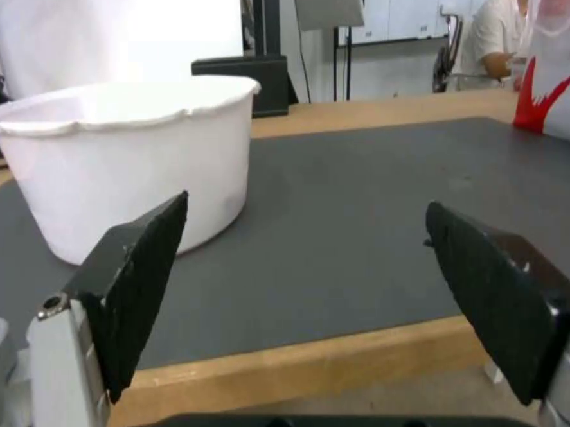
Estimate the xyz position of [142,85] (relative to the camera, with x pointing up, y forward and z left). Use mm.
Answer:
(122, 392, 179)

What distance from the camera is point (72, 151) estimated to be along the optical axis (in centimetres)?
20.8

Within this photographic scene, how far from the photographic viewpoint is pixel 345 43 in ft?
8.730

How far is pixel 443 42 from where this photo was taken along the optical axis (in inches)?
121.33

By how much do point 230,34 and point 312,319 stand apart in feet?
2.240

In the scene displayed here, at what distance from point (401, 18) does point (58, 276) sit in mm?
3111

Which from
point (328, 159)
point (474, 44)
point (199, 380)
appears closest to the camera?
point (199, 380)

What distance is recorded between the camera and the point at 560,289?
0.255ft

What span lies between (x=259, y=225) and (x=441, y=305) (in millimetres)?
163

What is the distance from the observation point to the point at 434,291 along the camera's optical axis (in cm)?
21.7

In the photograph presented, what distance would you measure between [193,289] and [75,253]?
0.106 m

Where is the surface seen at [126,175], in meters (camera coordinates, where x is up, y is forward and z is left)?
(0.020, 0.219, 0.112)

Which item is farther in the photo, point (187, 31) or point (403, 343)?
point (187, 31)

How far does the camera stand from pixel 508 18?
191.5 centimetres

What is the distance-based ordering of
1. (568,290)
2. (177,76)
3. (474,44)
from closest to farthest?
(568,290)
(177,76)
(474,44)

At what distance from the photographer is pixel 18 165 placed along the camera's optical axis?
0.744 ft

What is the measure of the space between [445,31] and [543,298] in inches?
132.45

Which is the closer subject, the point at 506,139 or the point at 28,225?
the point at 28,225

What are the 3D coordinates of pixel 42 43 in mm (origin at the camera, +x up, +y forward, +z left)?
(290, 698, 551)

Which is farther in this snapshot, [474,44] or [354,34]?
[354,34]

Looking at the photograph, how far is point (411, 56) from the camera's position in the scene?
3093 mm

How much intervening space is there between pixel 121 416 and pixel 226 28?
2.337ft

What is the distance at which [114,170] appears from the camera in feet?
0.708
